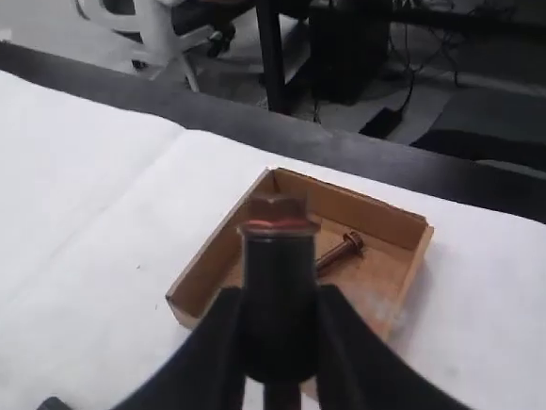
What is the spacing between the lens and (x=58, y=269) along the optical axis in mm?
419

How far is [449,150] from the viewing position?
0.93 metres

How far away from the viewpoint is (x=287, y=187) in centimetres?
42.3

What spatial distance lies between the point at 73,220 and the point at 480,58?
69.43 inches

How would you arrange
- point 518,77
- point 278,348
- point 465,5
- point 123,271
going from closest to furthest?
point 278,348
point 123,271
point 518,77
point 465,5

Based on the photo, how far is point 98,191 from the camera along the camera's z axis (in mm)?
481

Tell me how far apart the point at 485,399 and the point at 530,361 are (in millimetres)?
46

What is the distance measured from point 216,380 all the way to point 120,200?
0.42 m

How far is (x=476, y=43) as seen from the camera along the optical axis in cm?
186.2

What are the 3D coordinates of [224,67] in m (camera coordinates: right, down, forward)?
(-0.194, -0.549, 1.836)

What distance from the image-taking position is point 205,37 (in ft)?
4.80

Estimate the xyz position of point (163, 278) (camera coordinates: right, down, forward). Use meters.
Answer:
(-0.095, 0.063, 0.403)

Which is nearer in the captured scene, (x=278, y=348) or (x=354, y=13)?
(x=278, y=348)

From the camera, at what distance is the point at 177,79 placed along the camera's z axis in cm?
183.6

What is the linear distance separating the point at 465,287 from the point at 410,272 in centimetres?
6.6

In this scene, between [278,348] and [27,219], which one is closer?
[278,348]

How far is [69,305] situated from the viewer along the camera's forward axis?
0.39 m

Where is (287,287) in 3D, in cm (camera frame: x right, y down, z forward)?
(0.3, 2.0, 11.1)

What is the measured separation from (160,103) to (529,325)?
0.46 meters

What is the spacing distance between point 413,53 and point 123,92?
61.50 inches

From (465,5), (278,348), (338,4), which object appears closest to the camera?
(278,348)

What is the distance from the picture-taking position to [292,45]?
1899 mm

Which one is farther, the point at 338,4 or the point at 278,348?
the point at 338,4
